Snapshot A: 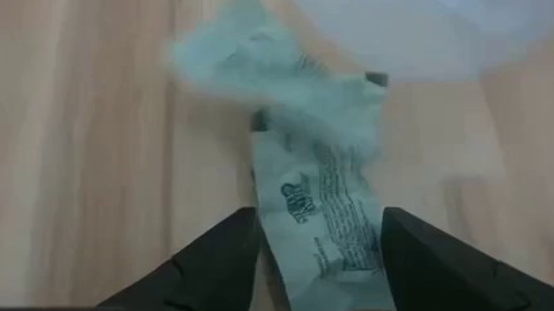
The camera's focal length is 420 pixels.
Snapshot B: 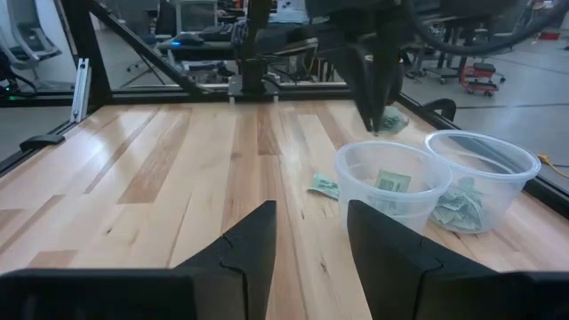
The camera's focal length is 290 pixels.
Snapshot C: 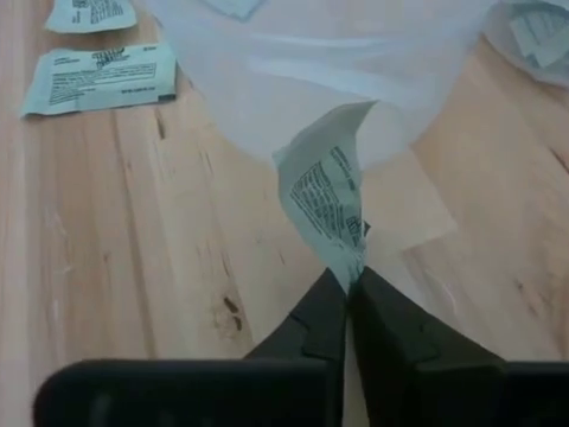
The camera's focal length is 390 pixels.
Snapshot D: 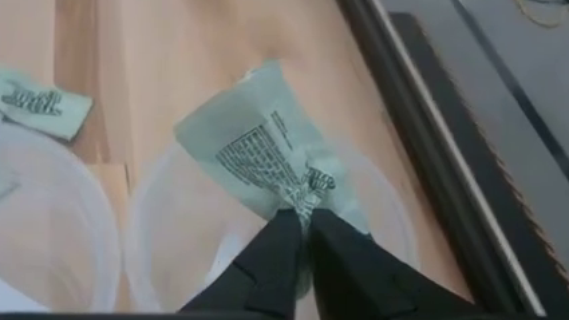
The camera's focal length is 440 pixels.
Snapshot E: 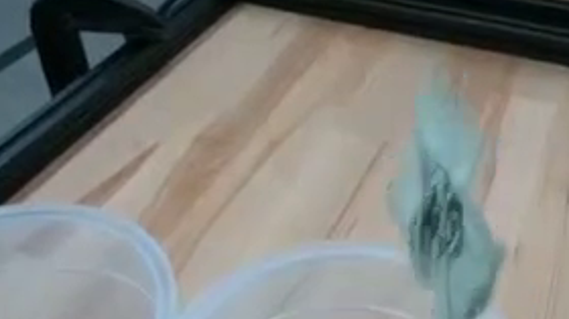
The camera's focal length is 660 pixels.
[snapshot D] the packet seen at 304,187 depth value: 112 mm
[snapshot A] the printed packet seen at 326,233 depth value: 110 mm
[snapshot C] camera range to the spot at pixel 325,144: 101 mm
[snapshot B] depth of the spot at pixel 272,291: 256 mm
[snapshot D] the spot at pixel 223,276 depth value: 71 mm
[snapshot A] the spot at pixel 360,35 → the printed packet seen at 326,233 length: 70 mm
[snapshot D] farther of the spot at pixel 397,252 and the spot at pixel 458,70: the spot at pixel 458,70
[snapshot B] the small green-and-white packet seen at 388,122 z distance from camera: 245 mm
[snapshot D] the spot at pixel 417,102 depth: 320 mm
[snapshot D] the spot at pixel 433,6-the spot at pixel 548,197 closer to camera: the spot at pixel 548,197
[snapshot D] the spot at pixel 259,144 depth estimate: 112 mm
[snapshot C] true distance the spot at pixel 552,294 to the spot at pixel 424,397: 80 mm
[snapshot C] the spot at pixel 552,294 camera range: 107 mm
